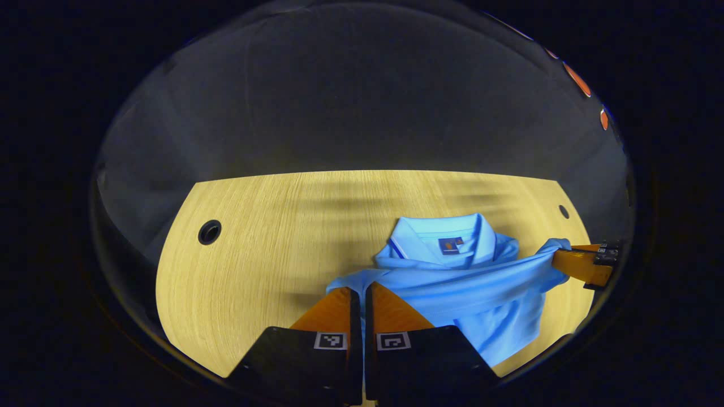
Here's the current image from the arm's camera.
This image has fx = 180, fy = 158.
d(the spot at <268, 239>, the light-blue shirt at <458, 282>): 259 mm.
nearer of the spot at <426, 307> and the spot at <358, 180>: The spot at <426, 307>.
the spot at <459, 207>–the spot at <426, 307> distance: 202 mm.
